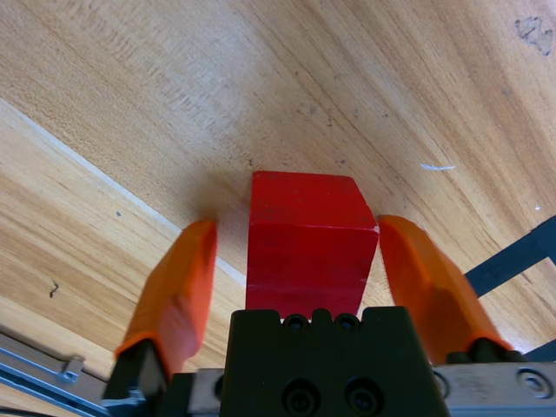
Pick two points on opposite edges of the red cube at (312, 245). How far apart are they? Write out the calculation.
True size ≈ 3.9 cm
Opposite edges: (249, 242), (375, 248)
Size in the image = sqrt((375 - 249)^2 + (248 - 242)^2) = 126 px
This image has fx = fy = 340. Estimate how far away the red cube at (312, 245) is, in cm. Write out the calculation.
Distance = focal length * true size / size in the image = 340 * 3.9 / 126 = 10.5 cm
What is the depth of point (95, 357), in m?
0.189
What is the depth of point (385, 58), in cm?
11.6
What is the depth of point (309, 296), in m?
0.116
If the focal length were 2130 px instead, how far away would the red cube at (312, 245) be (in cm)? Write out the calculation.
Distance = focal length * true size / size in the image = 2130 * 3.9 / 126 = 65.9 cm
